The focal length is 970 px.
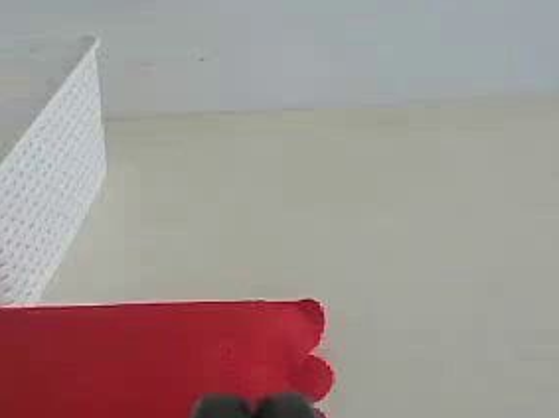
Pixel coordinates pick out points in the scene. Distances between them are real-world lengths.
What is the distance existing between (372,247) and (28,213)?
0.601 feet

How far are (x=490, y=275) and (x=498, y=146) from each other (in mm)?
147

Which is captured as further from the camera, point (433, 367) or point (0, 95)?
point (0, 95)

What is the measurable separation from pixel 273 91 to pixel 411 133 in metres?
0.11

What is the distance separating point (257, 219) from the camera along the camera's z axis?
1.862 ft

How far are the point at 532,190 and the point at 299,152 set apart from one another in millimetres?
152

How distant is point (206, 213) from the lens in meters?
0.58

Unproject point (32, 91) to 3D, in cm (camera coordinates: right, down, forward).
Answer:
(-16.2, -7.7, 63.2)

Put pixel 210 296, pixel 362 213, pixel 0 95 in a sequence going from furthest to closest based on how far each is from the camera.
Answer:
pixel 0 95
pixel 362 213
pixel 210 296

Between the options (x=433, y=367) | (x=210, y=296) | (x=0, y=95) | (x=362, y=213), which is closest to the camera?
(x=433, y=367)

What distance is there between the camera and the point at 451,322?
468 mm

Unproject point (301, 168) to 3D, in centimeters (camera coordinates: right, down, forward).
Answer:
(1.4, -2.6, 62.0)

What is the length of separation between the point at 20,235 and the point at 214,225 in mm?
123

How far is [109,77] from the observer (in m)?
0.70

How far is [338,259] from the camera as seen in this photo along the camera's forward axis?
52.3 centimetres

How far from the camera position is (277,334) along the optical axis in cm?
44.3

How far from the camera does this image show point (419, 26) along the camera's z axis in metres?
0.67

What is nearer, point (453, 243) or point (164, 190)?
point (453, 243)

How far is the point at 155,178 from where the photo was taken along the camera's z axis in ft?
2.04

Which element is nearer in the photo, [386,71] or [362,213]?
[362,213]

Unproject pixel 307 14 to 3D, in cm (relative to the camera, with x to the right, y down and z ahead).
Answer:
(1.9, -13.4, 66.8)

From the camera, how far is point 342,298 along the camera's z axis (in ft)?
1.61

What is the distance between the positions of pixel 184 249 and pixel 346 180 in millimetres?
118
